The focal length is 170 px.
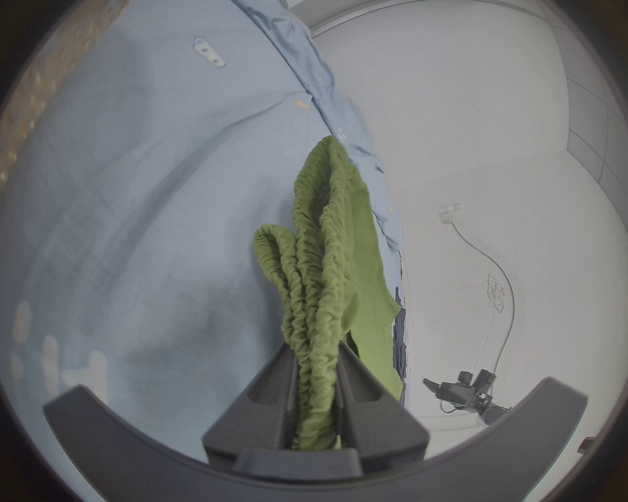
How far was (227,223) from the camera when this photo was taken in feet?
0.316

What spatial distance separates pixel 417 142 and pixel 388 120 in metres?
0.320

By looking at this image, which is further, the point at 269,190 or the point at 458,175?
the point at 458,175

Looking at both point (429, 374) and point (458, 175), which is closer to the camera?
point (429, 374)

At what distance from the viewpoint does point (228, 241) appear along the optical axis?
0.312 feet

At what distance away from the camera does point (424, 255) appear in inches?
39.46

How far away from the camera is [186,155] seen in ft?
0.248

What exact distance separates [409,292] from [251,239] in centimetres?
107.2

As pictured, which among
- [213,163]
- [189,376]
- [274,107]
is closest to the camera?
[189,376]

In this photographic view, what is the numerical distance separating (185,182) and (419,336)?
42.24 inches

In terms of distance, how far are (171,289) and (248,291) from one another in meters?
0.046

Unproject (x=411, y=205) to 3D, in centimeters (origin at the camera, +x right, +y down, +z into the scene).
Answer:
(85.5, -40.1, 132.8)

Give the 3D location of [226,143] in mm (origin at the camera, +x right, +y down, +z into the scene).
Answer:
(-64, -78, 102)

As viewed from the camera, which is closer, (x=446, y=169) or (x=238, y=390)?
(x=238, y=390)

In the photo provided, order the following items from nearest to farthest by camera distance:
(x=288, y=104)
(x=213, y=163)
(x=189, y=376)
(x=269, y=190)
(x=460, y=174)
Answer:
1. (x=189, y=376)
2. (x=213, y=163)
3. (x=269, y=190)
4. (x=288, y=104)
5. (x=460, y=174)

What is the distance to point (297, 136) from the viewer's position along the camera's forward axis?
202 millimetres

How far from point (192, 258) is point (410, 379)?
3.438ft

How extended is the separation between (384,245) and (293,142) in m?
0.552

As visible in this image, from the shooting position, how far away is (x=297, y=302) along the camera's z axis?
0.255 feet

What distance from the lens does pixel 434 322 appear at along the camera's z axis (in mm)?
763

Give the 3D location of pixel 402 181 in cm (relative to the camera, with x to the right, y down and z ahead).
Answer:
(87.6, -69.1, 149.2)

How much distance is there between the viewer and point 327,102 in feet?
1.102

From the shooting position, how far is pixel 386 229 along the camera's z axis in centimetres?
68.1
